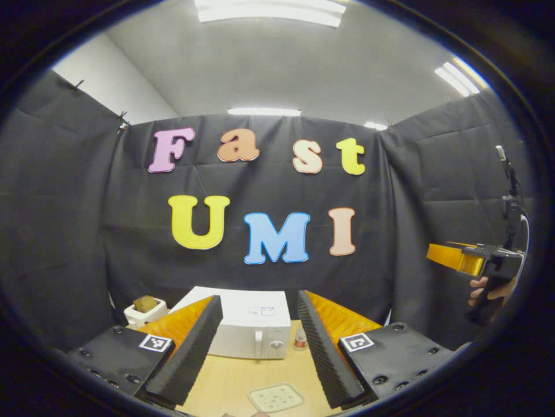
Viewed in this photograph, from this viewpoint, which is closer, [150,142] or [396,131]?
[150,142]

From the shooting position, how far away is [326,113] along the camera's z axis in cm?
288.0

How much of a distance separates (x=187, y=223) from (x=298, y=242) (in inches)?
25.49

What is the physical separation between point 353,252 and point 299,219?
445 millimetres

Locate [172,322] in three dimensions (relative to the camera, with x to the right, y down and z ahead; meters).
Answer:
(-0.063, 0.082, 0.080)

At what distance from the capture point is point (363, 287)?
3.398 feet

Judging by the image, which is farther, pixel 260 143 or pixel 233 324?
pixel 260 143

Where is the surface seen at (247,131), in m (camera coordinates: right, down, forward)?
(-0.190, -0.578, 1.114)

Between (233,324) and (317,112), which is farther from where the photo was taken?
(317,112)

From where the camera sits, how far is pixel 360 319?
0.09 meters

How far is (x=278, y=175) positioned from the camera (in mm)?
1093

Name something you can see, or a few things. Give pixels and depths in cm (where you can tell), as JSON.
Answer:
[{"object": "wooden table", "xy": [236, 382]}, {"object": "white microwave", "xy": [253, 327], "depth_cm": 48.8}, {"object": "pale square plate", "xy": [275, 398]}, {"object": "white toaster", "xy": [143, 310], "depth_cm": 53.8}]

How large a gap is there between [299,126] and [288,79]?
5.988 feet

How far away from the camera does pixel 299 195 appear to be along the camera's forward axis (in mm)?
1095

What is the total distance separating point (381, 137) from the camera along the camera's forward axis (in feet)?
4.08

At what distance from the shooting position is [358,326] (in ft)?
0.26

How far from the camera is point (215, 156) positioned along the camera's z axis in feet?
3.47

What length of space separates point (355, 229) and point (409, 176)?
21.80 inches
